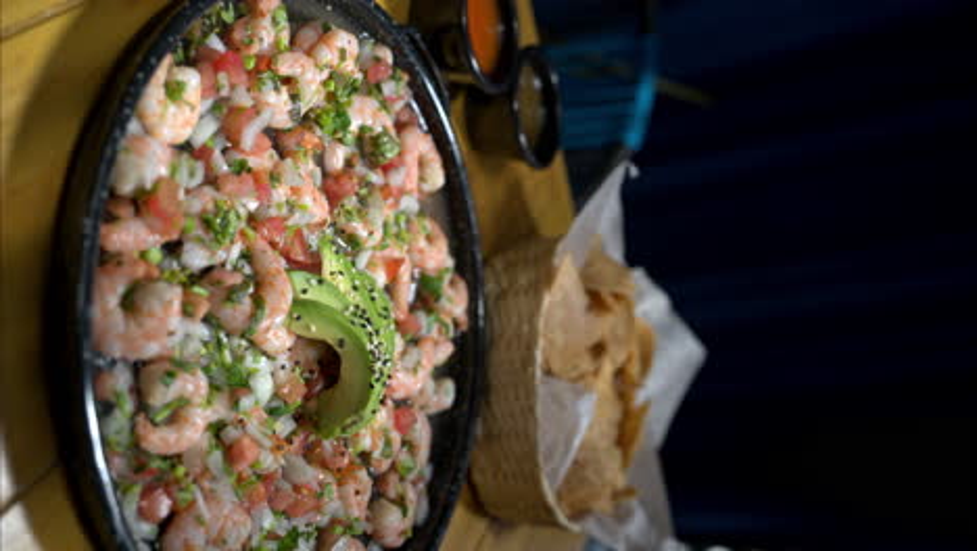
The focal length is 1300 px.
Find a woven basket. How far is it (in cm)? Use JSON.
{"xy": [516, 391], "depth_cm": 71.8}
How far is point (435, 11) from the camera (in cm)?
70.3
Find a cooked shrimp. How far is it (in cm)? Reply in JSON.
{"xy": [272, 297], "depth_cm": 55.1}
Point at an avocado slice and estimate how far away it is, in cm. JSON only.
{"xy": [349, 328], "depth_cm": 58.6}
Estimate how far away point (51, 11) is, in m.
0.503
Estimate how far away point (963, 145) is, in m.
1.016
